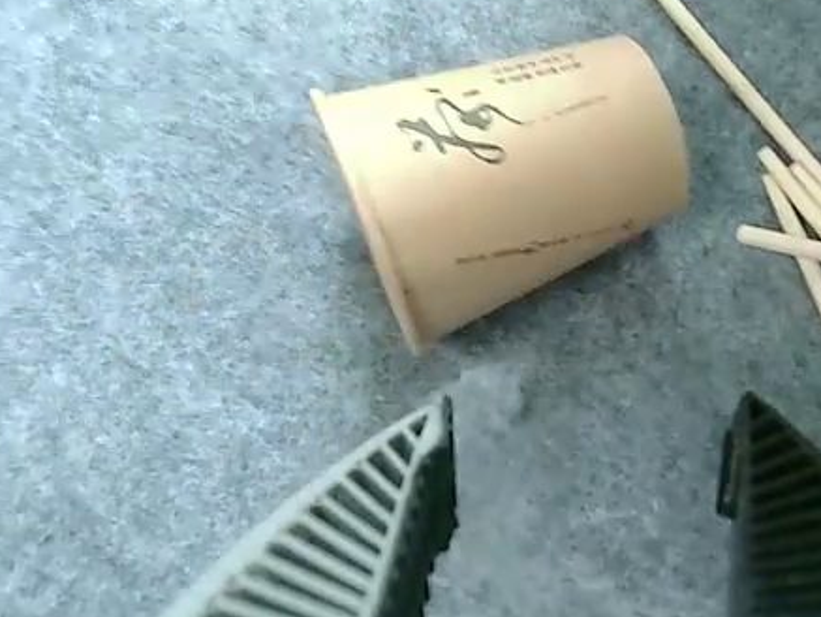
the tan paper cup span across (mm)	51
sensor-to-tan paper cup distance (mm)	183
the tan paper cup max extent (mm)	76
